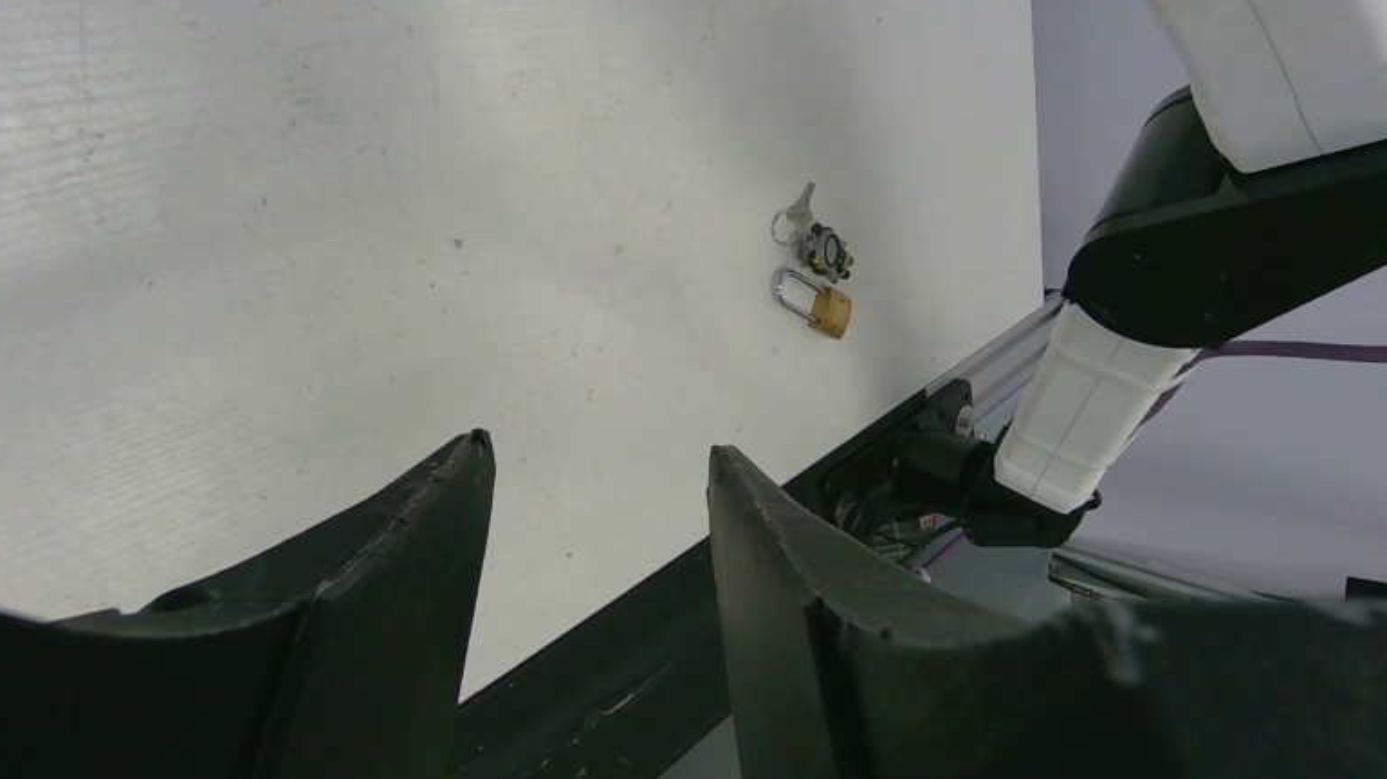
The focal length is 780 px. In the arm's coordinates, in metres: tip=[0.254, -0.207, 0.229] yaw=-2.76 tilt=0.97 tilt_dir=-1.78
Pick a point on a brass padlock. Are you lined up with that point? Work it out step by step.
Brass padlock: at (826, 316)
Spot straight below the gripper: (272, 349)
Error right in the picture ≈ 0.348 m
Error up in the picture ≈ 0.003 m
Picture right, in the arm's axes = (cos(yaw), sin(yaw)) = (cos(-2.76), sin(-2.76)) = (-0.928, -0.372)
Picture up, in the arm's axes = (-sin(yaw), cos(yaw)) = (0.372, -0.928)
Move = error right * picture right + error up * picture up = 0.348 * (-0.928, -0.372) + 0.003 * (0.372, -0.928) = (-0.322, -0.132) m
New position = tip + move = (0.254, -0.207) + (-0.322, -0.132) = (-0.068, -0.339) m
Distance to move = sqrt((-0.322)^2 + (-0.132)^2) = 0.348 m
Lined up (within 0.02 m)? 0.348 >= 0.02, so no
